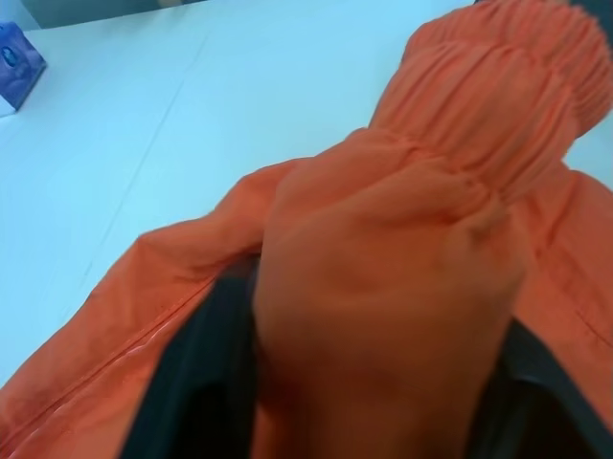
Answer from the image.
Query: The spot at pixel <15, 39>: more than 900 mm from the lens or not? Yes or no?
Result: No.
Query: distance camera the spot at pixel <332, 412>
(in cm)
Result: The camera is 6.4 cm from the spot at pixel <332, 412>.
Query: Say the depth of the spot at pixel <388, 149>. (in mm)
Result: Estimated at 69 mm.
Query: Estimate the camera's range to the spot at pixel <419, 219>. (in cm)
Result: Somewhere near 6.4 cm.
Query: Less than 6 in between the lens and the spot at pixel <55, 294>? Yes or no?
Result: No.
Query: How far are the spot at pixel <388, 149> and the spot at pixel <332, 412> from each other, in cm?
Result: About 4.7 cm apart.
